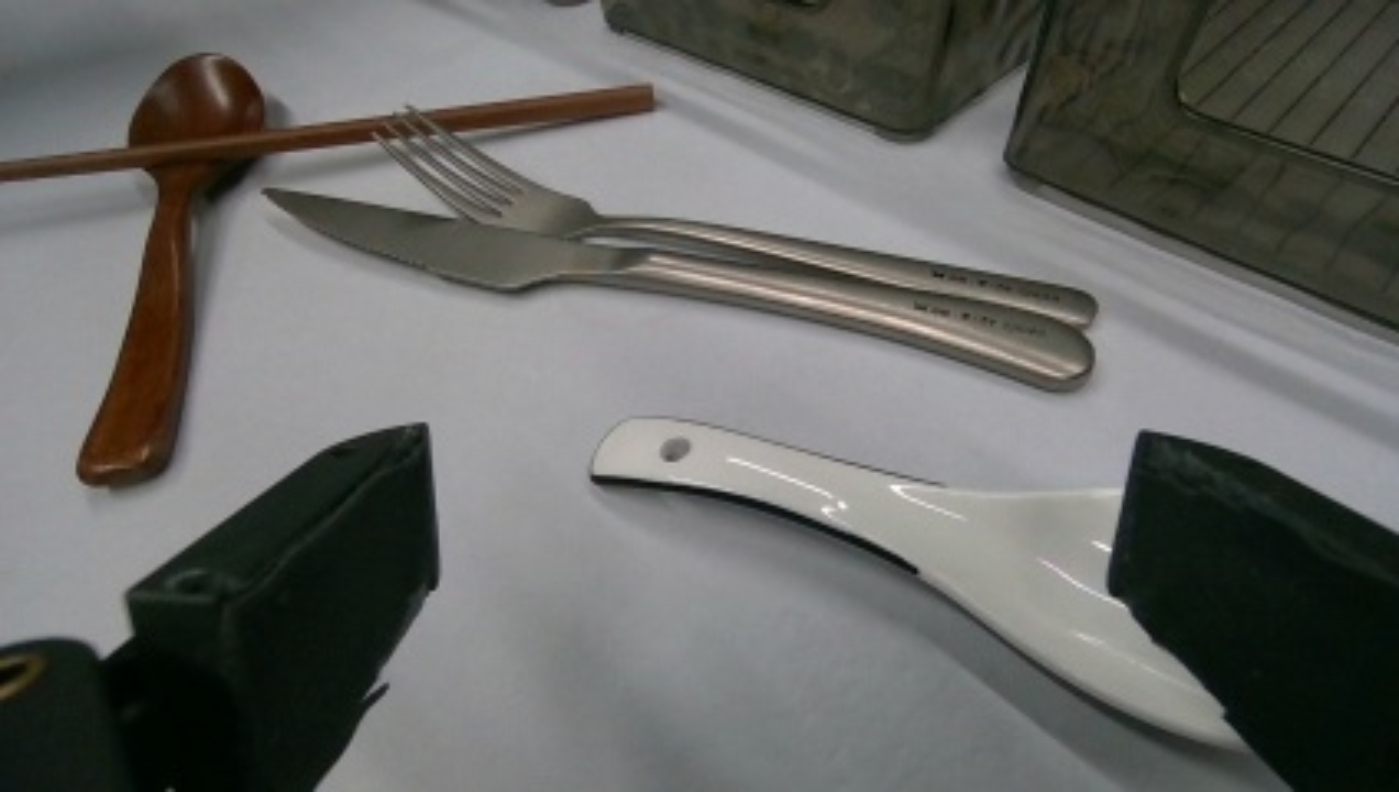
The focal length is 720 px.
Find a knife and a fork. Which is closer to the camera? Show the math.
Knife: pixel (1021, 344), depth: about 15.7 cm
Fork: pixel (493, 196), depth: about 21.0 cm
Comparison: 15.7 < 21.0
Closer to the camera: knife
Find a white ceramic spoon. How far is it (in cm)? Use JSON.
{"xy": [1008, 552], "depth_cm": 12.8}
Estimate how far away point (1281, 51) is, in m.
0.227
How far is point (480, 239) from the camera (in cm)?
19.5
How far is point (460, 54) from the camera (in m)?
0.280
